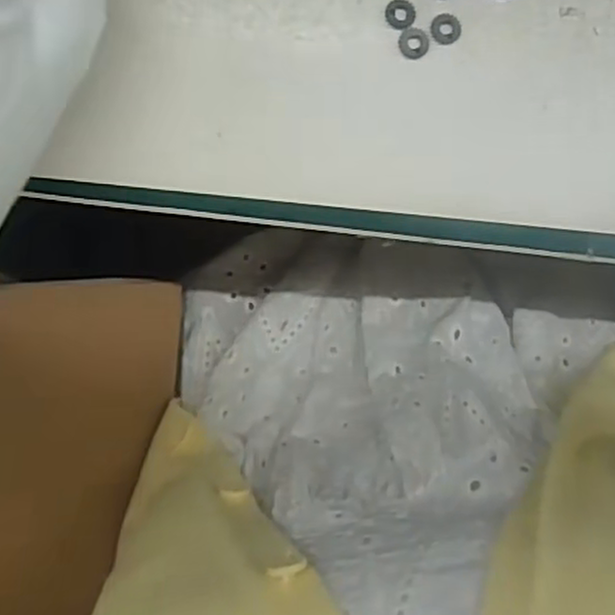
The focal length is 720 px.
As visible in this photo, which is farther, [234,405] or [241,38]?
[234,405]

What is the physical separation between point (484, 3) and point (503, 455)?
0.562 ft

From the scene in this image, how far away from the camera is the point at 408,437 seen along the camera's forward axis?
31.5 centimetres

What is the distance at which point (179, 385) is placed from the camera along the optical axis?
1.324 ft

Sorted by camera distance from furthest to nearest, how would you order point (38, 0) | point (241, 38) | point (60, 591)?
point (60, 591)
point (241, 38)
point (38, 0)

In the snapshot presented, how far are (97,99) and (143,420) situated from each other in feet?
0.651

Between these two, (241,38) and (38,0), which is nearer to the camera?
(38,0)

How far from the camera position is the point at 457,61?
235 mm

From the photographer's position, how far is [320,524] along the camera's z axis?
0.938 ft

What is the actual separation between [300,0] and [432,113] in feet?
0.196

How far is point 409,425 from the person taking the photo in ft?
1.043

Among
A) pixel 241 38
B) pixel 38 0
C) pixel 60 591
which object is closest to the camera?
pixel 38 0

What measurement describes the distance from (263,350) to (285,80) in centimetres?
17.4

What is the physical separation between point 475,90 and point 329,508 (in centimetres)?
16.7

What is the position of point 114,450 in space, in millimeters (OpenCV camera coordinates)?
(-89, 62, 372)

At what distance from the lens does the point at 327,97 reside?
0.776 ft

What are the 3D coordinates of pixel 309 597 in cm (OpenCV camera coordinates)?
(0.2, 8.3, 24.1)

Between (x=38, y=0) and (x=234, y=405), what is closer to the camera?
(x=38, y=0)

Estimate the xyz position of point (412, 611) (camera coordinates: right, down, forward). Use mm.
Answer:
(32, 84, 232)

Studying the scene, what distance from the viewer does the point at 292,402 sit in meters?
0.377

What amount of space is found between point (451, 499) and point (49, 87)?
0.670ft

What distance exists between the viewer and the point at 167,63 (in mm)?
228

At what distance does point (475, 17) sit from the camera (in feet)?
0.763
